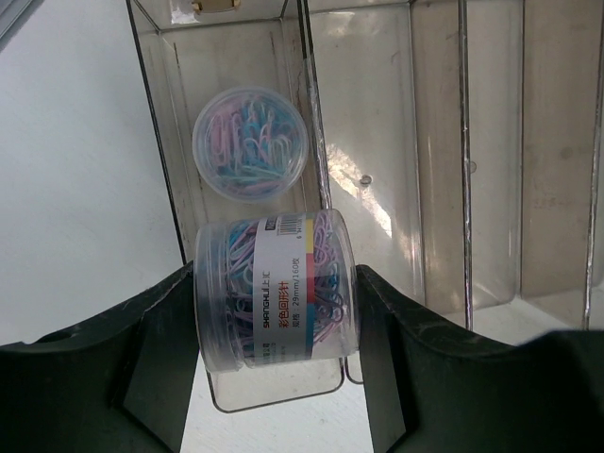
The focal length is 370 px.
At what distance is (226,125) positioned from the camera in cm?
19.0

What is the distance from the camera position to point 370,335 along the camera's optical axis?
11.6cm

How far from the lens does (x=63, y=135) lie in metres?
0.227

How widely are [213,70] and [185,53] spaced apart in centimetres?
1.9

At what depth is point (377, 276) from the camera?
12.7cm

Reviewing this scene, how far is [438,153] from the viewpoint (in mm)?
258

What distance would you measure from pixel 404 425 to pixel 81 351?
0.217ft

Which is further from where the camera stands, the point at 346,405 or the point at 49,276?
the point at 346,405

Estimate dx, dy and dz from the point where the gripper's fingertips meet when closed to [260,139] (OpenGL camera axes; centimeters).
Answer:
(-1.3, 6.5, -4.7)

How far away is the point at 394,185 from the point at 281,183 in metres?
0.098

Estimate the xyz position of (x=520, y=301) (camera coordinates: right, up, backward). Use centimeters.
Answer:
(18.1, -5.7, -29.4)

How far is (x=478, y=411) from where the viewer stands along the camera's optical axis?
5.4 cm

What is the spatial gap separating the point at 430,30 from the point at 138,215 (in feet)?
0.742

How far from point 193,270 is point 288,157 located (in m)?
0.094

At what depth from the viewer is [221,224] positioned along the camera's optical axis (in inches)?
5.54

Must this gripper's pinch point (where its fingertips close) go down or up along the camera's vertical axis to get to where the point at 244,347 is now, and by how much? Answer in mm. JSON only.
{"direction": "down", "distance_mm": 23}

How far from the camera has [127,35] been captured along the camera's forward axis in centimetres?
21.9

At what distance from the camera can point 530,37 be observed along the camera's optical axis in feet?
0.795

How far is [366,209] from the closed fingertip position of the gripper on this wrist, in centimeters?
12.9

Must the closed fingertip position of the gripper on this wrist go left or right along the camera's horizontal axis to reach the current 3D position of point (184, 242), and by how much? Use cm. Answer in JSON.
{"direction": "left", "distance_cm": 5.3}

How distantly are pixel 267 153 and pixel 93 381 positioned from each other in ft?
0.492

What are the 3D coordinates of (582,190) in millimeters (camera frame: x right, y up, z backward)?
(174, 24, -222)

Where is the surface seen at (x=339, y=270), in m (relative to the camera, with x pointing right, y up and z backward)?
(0.015, -0.014, -0.125)

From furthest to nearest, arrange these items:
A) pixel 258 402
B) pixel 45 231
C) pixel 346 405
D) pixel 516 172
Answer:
pixel 346 405 > pixel 516 172 > pixel 45 231 > pixel 258 402

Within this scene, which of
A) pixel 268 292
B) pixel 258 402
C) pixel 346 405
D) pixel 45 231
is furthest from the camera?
pixel 346 405

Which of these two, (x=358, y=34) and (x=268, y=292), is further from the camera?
(x=358, y=34)

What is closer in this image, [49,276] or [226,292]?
[226,292]
